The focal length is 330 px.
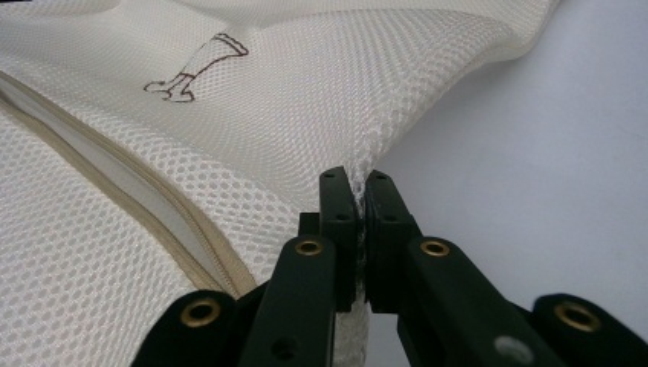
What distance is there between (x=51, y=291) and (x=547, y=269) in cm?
20.8

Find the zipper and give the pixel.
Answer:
(153, 199)

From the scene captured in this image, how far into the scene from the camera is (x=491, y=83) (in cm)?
22.4

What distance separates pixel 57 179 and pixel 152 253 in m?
0.087

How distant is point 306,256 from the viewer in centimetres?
6.9

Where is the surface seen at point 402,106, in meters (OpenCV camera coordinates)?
(0.031, -0.030, 0.130)

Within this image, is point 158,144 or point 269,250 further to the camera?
point 158,144

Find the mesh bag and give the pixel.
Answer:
(252, 121)

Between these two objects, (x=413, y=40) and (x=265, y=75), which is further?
(x=265, y=75)

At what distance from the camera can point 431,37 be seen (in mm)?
165

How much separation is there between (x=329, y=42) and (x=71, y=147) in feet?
0.513

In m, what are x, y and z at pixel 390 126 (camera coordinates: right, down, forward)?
(0.025, -0.021, 0.123)

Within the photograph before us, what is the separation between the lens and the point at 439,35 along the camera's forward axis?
164 millimetres

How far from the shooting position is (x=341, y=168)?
0.373 feet

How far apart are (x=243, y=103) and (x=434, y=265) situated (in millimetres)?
181

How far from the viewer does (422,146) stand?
20.3cm

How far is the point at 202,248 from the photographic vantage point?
0.381 ft

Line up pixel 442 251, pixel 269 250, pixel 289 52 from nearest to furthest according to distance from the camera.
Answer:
pixel 442 251 < pixel 269 250 < pixel 289 52

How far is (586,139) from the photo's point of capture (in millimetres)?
188
